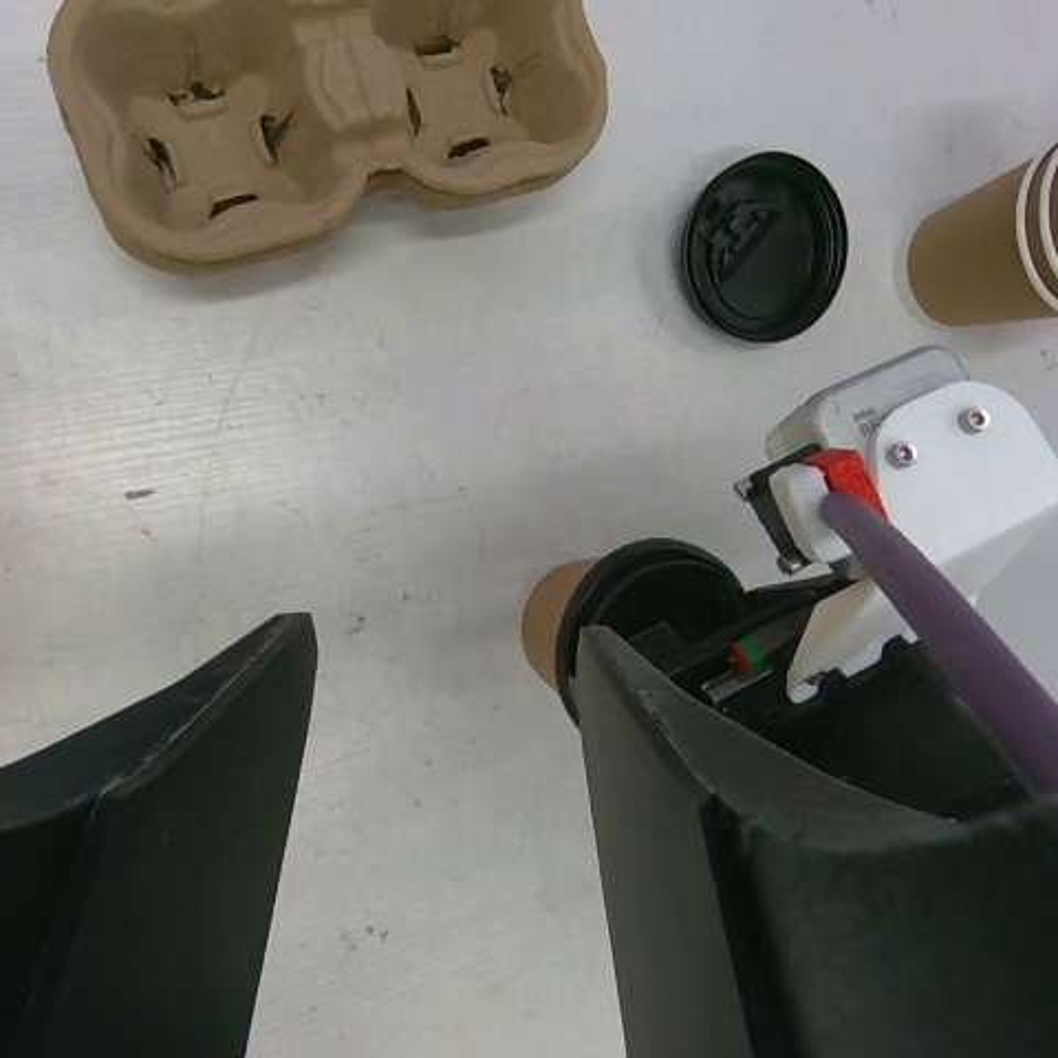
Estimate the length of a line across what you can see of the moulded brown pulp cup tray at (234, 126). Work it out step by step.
True size ≈ 20.6 cm
Edge pixels: (71, 135), (598, 135)
Size in the image = 598 − 71 = 527 px
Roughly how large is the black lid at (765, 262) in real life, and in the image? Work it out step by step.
True size ≈ 9.1 cm
Edge pixels: (765, 155), (765, 342)
Size in the image = 342 − 155 = 187 px
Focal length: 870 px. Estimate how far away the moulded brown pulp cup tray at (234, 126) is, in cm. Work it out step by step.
Distance = focal length × true size ÷ size in the image = 870 × 20.6 ÷ 527 = 34.0 cm
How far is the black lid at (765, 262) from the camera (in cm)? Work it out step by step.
Distance = focal length × true size ÷ size in the image = 870 × 9.1 ÷ 187 = 42.3 cm
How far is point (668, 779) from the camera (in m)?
0.08
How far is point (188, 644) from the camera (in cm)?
38.3
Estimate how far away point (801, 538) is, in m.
0.18
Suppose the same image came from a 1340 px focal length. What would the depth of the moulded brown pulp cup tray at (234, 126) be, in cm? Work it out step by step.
Distance = focal length × true size ÷ size in the image = 1340 × 20.6 ÷ 527 = 52.4 cm
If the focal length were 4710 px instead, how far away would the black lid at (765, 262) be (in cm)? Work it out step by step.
Distance = focal length × true size ÷ size in the image = 4710 × 9.1 ÷ 187 = 229.2 cm
